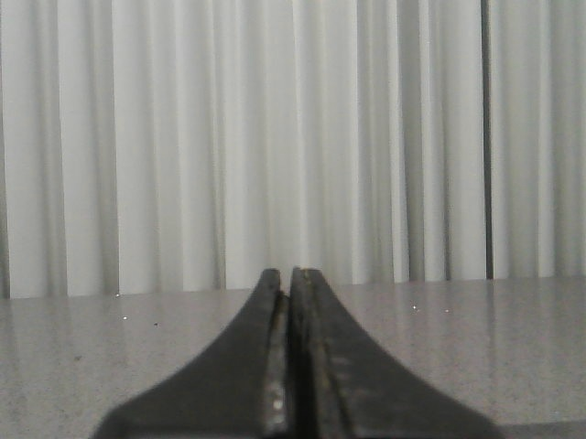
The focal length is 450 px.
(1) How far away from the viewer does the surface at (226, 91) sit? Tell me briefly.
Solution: 112.5 cm, roughly.
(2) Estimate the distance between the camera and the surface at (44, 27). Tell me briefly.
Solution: 111.6 cm, roughly.
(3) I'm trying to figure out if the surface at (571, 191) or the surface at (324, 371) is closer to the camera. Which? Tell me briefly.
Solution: The surface at (324, 371), it seems.
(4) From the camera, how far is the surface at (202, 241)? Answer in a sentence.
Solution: It's roughly 116.0 cm from the lens.
